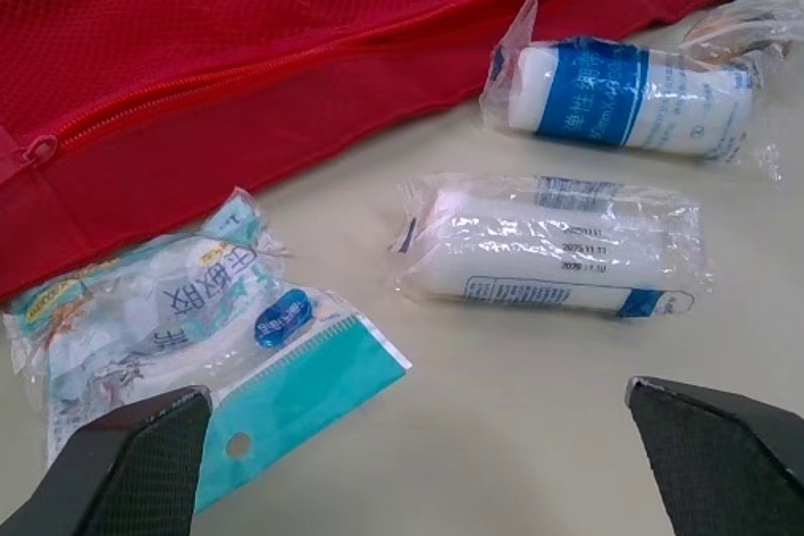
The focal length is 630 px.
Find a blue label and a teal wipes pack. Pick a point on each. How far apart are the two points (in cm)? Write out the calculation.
Blue label: at (600, 84), depth ≈ 21.1 cm
Teal wipes pack: at (191, 310), depth ≈ 15.1 cm
Gap in the image plane ≈ 14.6 cm
Depth gap = 21.1 - 15.1 = 6.0 cm
Distance = √(gap in the image plane² + depth gap²) = √(14.6² + 6.0²) = 15.8 cm
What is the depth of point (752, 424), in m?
0.073
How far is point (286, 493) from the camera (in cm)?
13.6
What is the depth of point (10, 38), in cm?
21.3
